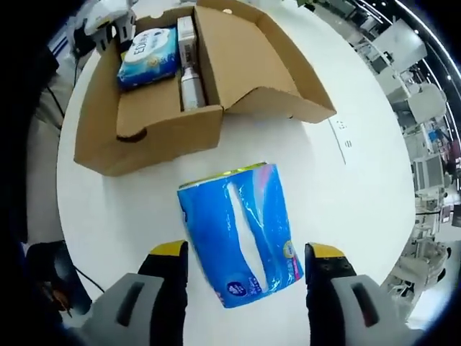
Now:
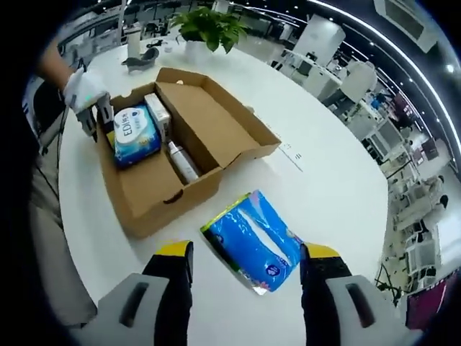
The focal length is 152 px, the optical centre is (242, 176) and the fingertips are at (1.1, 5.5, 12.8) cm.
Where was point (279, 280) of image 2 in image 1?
[242, 301]
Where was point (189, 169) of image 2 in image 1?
[194, 103]
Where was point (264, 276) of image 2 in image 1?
[223, 290]
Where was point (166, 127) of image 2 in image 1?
[188, 50]
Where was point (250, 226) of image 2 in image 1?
[234, 218]
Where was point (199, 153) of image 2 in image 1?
[210, 85]
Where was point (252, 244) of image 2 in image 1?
[226, 246]
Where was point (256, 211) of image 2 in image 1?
[254, 197]
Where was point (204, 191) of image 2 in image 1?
[194, 136]
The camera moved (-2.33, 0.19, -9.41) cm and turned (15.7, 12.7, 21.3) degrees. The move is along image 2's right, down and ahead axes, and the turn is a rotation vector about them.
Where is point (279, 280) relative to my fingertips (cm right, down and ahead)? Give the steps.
In image 1: (242, 301)
Lens distortion: too large to triangulate
Depth by eye: about 17.2 cm
Right of the camera: about 5.2 cm
Down from the camera: about 14.7 cm
From the fingertips = (right, down, depth) - fingertips = (5.2, 14.7, 17.2) - (1.1, 5.5, 12.8) = (4.1, 9.2, 4.4) cm
If I closed now, would that point be between the fingertips? no
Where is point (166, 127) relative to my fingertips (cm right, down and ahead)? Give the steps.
In image 1: (188, 50)
Lens distortion: too large to triangulate
Depth by eye: about 26.9 cm
Right of the camera: about -15.6 cm
Down from the camera: about -9.9 cm
From the fingertips = (right, down, depth) - fingertips = (-15.6, -9.9, 26.9) - (1.1, 5.5, 12.8) = (-16.7, -15.4, 14.1) cm
If I closed now, would that point be between the fingertips? no
